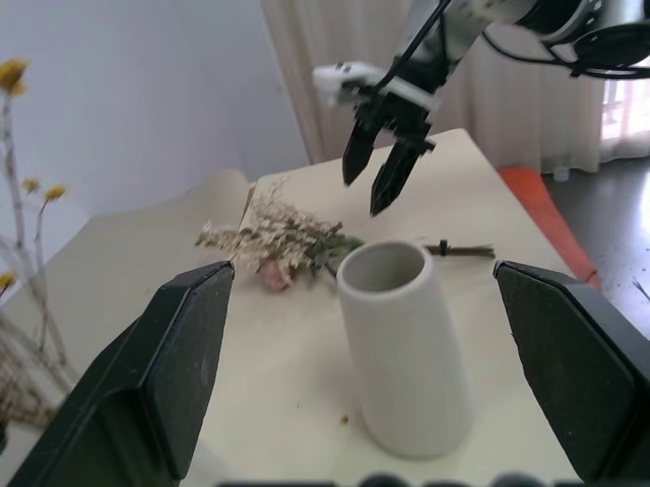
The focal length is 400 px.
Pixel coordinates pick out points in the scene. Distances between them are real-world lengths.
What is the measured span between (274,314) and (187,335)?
38.0 centimetres

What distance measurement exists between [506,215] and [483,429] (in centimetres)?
27.8

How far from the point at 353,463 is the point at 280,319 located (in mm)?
184

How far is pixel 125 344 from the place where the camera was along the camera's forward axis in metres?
0.065

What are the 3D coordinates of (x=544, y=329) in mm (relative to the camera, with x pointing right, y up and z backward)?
(45, -17, -81)

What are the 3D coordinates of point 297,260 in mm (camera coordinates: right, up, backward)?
(-33, -15, -444)

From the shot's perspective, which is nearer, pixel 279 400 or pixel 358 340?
pixel 358 340

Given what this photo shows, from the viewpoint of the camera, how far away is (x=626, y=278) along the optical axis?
3.829ft

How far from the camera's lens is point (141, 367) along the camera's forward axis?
0.199 ft

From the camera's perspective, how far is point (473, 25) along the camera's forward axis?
343 mm

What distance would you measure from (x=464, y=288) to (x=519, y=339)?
315 mm

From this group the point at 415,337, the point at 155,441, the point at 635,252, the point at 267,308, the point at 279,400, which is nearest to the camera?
the point at 155,441

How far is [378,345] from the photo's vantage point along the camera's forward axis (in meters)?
0.226

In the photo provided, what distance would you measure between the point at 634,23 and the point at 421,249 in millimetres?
278

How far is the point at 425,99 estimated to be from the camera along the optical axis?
35.3 cm

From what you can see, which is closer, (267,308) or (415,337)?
(415,337)

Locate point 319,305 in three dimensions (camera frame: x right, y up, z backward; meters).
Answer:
(-0.008, -0.064, -0.436)

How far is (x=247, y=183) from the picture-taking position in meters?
0.813

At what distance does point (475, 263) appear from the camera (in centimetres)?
42.0

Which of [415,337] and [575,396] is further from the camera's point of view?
[415,337]

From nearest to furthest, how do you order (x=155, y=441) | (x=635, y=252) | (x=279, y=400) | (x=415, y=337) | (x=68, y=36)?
1. (x=155, y=441)
2. (x=415, y=337)
3. (x=279, y=400)
4. (x=68, y=36)
5. (x=635, y=252)

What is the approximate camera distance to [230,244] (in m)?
0.471

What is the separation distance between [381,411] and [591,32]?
35.4 centimetres
